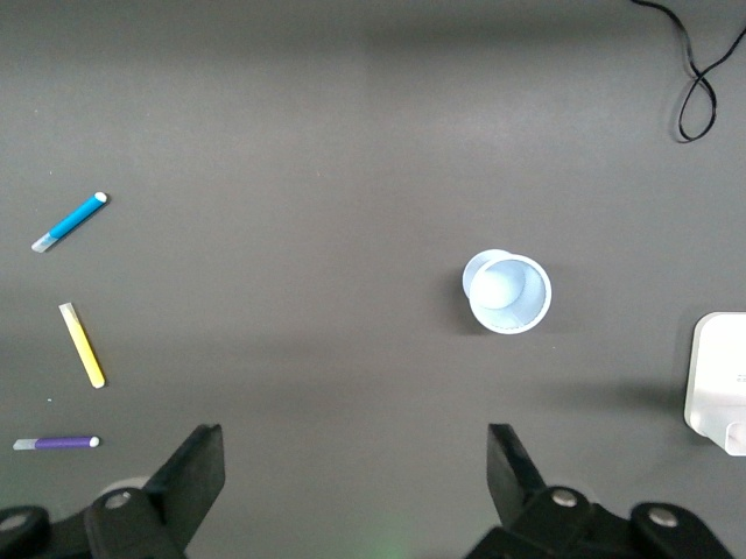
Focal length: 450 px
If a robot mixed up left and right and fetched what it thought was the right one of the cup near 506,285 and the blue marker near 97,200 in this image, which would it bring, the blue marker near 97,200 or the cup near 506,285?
the blue marker
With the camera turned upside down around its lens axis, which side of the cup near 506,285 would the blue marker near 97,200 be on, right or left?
right
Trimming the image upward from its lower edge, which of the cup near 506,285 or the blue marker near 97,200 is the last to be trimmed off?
the blue marker
